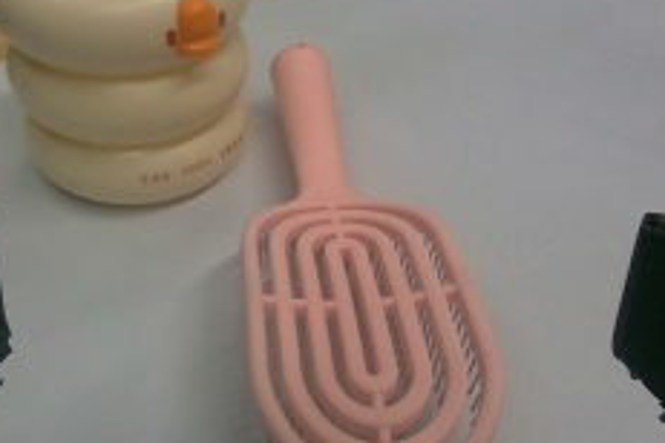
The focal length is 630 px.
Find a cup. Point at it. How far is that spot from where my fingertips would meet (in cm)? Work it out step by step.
Where the fingertips would meet: pixel (303, 252), depth ≈ 11.4 cm
Cup: pixel (119, 53), depth ≈ 22.2 cm
Ahead = object depth - fingertip depth = 22.2 - 11.4 = 10.8 cm
Right of the fingertips ≈ -5.6 cm
Down from the fingertips ≈ -6.3 cm
Total distance = √(ahead² + right² + down²) = √(10.8² + (-5.6)² + (-6.3)²) = 13.7 cm
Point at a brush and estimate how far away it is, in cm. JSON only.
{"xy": [367, 355], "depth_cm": 18.9}
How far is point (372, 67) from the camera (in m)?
0.37
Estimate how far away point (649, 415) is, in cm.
20.5
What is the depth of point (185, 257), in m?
0.26
